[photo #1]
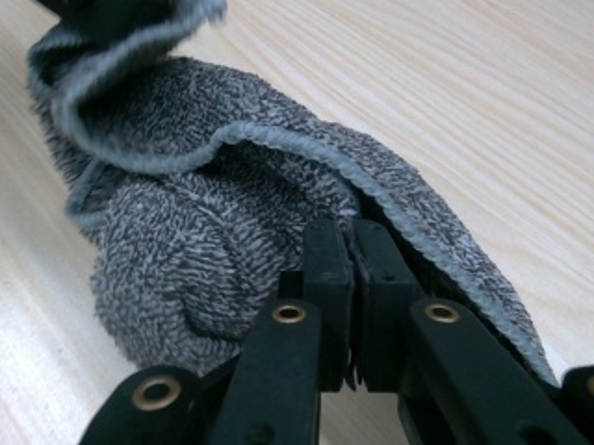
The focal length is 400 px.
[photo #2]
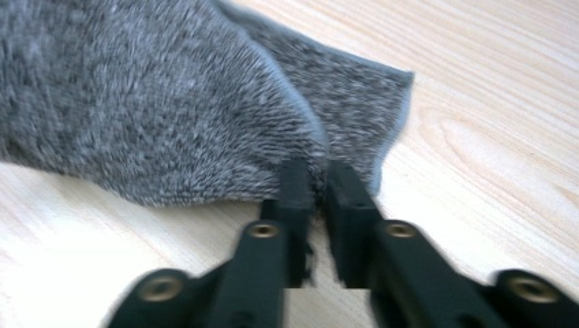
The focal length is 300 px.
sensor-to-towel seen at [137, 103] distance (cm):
12.1
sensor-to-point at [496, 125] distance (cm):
17.8
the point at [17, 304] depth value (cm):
12.0
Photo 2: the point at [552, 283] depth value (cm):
5.7
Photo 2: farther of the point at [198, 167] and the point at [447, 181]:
point at [447, 181]
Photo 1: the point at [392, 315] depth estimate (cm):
7.6
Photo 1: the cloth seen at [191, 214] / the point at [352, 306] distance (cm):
4.4
